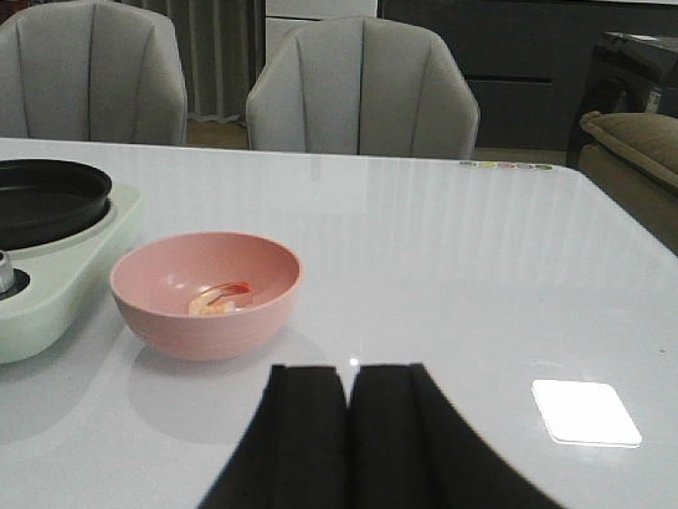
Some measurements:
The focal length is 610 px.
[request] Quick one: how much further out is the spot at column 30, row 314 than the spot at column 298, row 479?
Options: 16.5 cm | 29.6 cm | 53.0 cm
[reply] 29.6 cm
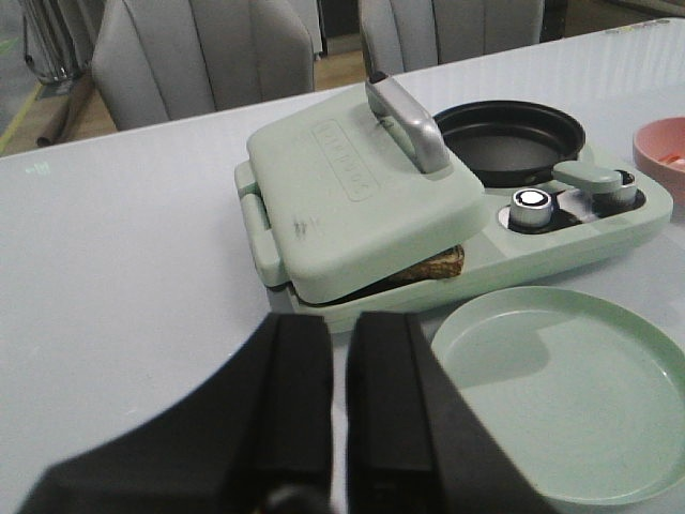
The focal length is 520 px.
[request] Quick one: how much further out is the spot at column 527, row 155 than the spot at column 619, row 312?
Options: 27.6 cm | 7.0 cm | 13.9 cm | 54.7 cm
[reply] 13.9 cm
